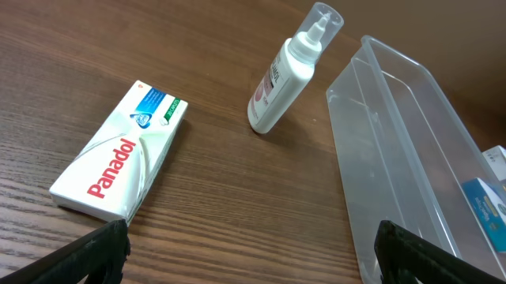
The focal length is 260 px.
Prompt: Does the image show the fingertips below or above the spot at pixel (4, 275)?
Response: above

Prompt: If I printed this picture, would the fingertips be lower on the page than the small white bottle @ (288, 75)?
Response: yes

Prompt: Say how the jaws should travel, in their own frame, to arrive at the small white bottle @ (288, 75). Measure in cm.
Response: 3.2 centimeters to the right / 2.4 centimeters up / 16.6 centimeters forward

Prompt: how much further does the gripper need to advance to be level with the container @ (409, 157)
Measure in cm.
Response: approx. 13.0 centimeters

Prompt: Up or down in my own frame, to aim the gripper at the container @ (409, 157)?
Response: down

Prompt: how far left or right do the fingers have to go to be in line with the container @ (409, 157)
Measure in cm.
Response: 14.1 centimeters to the right

